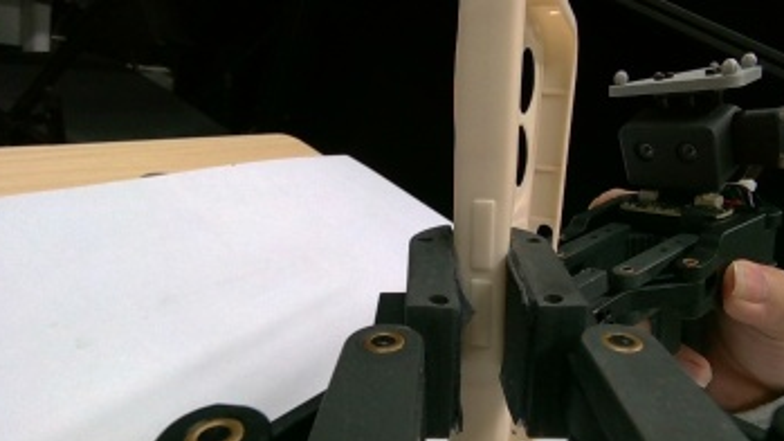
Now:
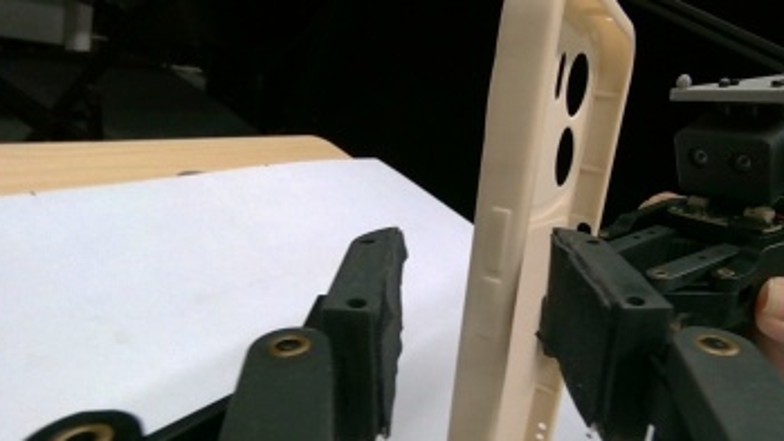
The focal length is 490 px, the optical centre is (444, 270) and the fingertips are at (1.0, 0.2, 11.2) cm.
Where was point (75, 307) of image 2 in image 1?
[33, 313]
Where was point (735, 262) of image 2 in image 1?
[696, 250]
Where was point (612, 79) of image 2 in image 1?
[558, 76]
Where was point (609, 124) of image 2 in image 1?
[560, 122]
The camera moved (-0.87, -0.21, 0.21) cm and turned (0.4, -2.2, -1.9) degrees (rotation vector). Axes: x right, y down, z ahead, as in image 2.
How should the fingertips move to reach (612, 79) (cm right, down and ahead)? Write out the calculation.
In image 1: (558, 76)
Lens distortion: small
Corrected for the turn = (558, 76) rotated by (-0.4, 2.2, 1.9) degrees = (584, 82)
Parallax in x = 584 - 612 = -28 px
Pixels from centre = 584 - 444 = 140 px
Depth = (focal length * move right - pixels from centre * move ahead) / parallax = (490 * (-0.87) - 140 * 0.21) / (-28) = (-426.3 - 29.4) / (-28) = -455.7 / (-28) = 16.3 cm
Right of the camera = (x - centre x) * depth / focal length = (612 - 444) * 16.3 / 490 = 5.6 cm
Down from the camera = (y - centre y) * depth / focal length = (79 - 270) * 16.3 / 490 = -6.4 cm
Offset = (right, down, depth) - fingertips = (5.6, -6.4, 16.3) - (1.0, 0.2, 11.2) = (4.6, -6.6, 5.1) cm
Between the fingers? no
